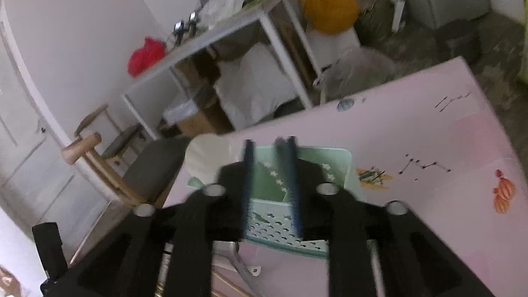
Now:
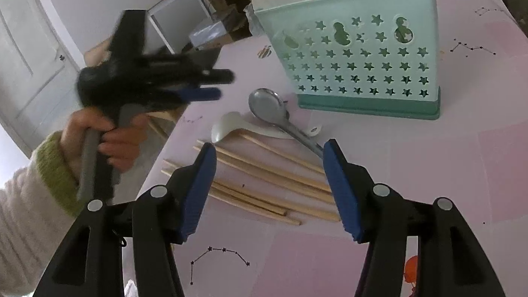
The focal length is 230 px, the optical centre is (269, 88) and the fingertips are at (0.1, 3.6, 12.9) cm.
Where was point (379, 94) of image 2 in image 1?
[310, 248]
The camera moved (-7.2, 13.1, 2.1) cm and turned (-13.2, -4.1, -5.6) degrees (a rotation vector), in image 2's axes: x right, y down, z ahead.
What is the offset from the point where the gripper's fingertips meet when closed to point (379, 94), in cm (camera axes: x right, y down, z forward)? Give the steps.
Match in image 1: (310, 248)
Lens distortion: too large to triangulate
Depth: about 23.2 cm
Right of the camera: about 12.1 cm
Down from the camera: about 0.6 cm
Offset = (right, down, depth) - fingertips = (12.1, 0.6, 23.2) - (0.1, 3.6, 12.9) = (12.0, -3.0, 10.3) cm
Is that point where the fingertips would close? no
